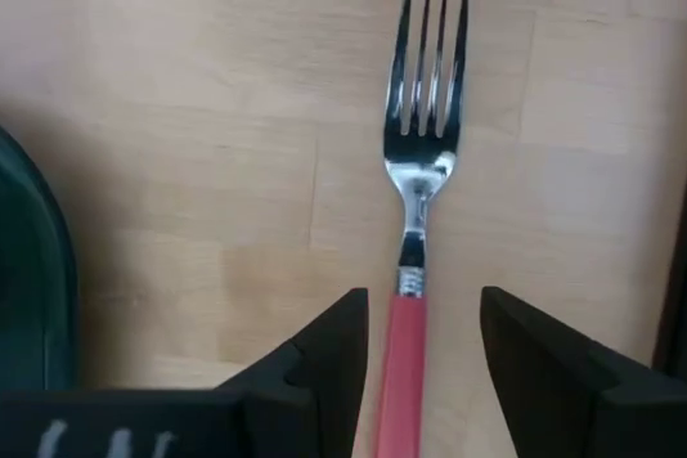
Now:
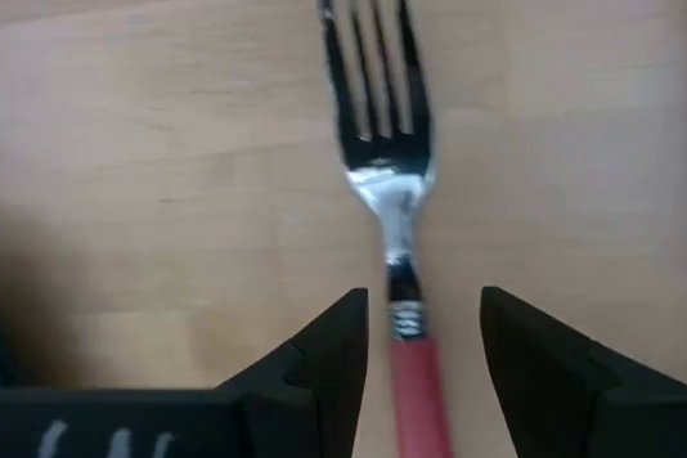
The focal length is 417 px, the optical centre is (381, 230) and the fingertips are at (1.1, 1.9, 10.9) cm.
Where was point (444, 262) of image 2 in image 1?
[447, 242]
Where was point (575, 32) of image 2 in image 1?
[582, 87]
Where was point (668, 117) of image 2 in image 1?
[632, 166]
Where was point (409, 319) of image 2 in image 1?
[412, 281]
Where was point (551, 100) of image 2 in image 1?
[553, 135]
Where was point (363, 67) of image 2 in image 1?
[419, 72]
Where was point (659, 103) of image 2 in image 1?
[628, 154]
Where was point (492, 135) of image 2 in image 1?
[503, 152]
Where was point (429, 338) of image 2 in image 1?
[425, 298]
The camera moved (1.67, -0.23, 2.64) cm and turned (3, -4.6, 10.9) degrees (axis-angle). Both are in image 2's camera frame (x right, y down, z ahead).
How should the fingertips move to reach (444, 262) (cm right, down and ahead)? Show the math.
In image 1: (447, 242)
Lens distortion: small
Corrected for the turn = (447, 242) rotated by (-3, 4.6, -10.9) degrees = (485, 248)
Parallax in x = 485 - 444 = 41 px
Pixels from centre = 485 - 381 = 104 px
Depth = (focal length × move right - pixels from centre × move ahead) / parallax = (417 × 1.67 - 104 × 2.64) / 41 = (696.39 - 274.56) / 41 = 421.83 / 41 = 10.3 cm
Right of the camera = (x - centre x) × depth / focal length = (444 - 381) × 10.3 / 417 = 1.6 cm
Down from the camera = (y - centre y) × depth / focal length = (262 - 230) × 10.3 / 417 = 0.8 cm
From the fingertips = (right, down, depth) - fingertips = (1.6, 0.8, 10.3) - (1.1, 1.9, 10.9) = (0.5, -1.1, -0.6) cm
Would the fingertips close on that exact spot? maybe
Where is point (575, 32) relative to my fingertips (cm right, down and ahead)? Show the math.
In image 1: (582, 87)
Lens distortion: small
Corrected for the turn = (582, 87) rotated by (-3, 4.6, -10.9) degrees = (591, 67)
Parallax in y = 67 - 32 = 35 px
Pixels from centre = 67 - 230 = -163 px
Depth = (focal length × move down - pixels from centre × move ahead) / parallax = (417 × (-0.23) - (-163) × 2.64) / 35 = (-95.91 - (-430.32)) / 35 = 334.41 / 35 = 9.6 cm
Right of the camera = (x - centre x) × depth / focal length = (575 - 381) × 9.6 / 417 = 4.5 cm
Down from the camera = (y - centre y) × depth / focal length = (32 - 230) × 9.6 / 417 = -4.6 cm
From the fingertips = (right, down, depth) - fingertips = (4.5, -4.6, 9.6) - (1.1, 1.9, 10.9) = (3.4, -6.5, -1.3) cm
Would the fingertips close on that exact spot? no
